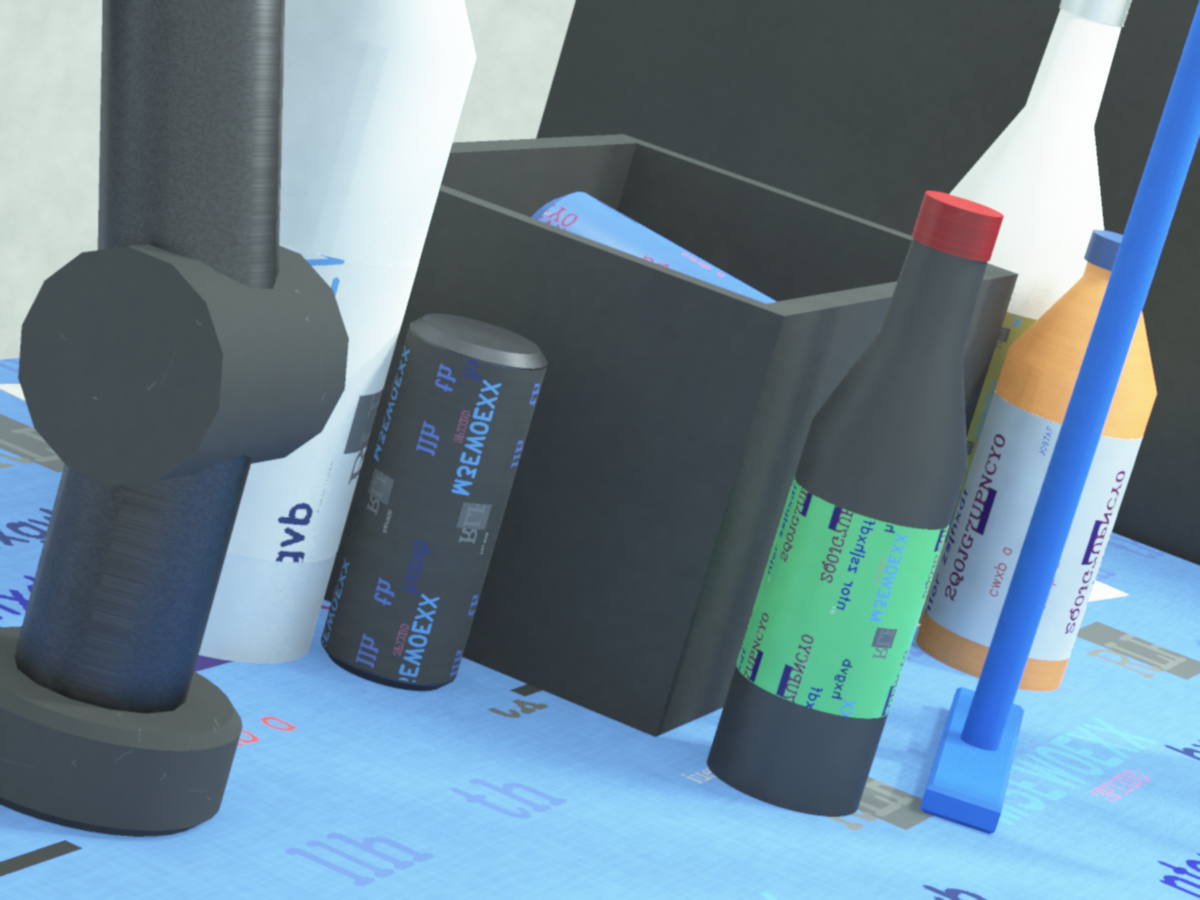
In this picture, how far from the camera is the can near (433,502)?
Maybe 136 centimetres.
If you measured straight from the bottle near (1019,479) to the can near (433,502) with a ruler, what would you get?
Best guess: 36 centimetres.
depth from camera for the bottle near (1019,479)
I'd say 162 centimetres.
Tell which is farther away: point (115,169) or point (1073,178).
The more distant is point (1073,178).
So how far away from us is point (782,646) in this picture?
Around 137 centimetres.
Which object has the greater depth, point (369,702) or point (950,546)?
Point (950,546) is further.
